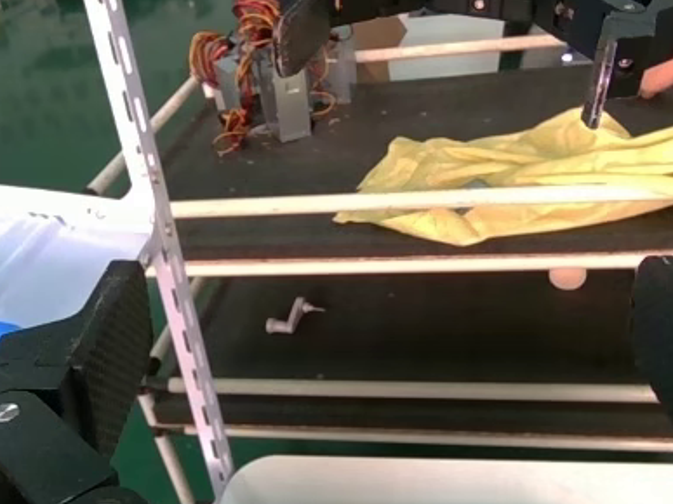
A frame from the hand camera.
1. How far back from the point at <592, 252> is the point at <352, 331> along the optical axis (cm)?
45 cm
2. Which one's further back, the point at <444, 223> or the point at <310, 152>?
the point at <310, 152>
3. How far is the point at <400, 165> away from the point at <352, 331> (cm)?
42 cm
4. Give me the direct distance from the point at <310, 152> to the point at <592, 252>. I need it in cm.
56 cm
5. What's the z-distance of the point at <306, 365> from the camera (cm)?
149 cm
